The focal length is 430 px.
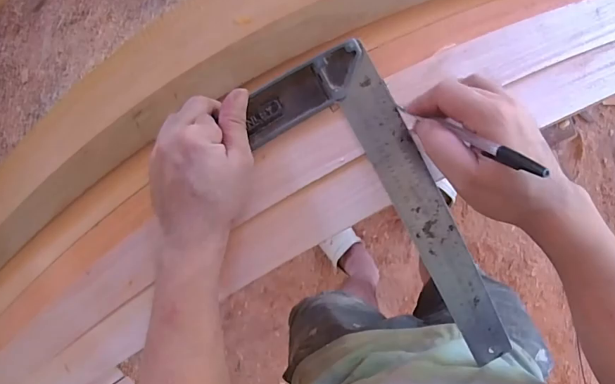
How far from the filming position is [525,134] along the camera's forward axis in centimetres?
27.1

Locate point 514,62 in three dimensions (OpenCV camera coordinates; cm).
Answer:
(18.2, -12.7, 35.6)

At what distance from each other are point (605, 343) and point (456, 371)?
0.517 ft

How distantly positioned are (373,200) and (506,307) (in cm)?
39.8

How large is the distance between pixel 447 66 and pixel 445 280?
0.20 m

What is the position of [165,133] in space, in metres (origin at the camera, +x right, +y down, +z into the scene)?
(-0.120, -0.052, 0.349)

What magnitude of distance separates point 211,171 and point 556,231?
0.27m

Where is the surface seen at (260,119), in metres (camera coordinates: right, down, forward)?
(-0.043, -0.064, 0.378)

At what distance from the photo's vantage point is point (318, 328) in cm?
62.3

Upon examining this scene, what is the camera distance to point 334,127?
376 millimetres

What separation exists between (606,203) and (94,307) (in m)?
1.46

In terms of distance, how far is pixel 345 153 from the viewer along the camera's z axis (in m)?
0.38

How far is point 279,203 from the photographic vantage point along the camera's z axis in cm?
39.1

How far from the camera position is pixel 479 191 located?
0.28 m

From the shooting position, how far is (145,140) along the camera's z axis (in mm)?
436

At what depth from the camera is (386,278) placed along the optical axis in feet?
4.28

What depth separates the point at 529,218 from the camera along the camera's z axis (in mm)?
282

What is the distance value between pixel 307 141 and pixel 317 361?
296 mm
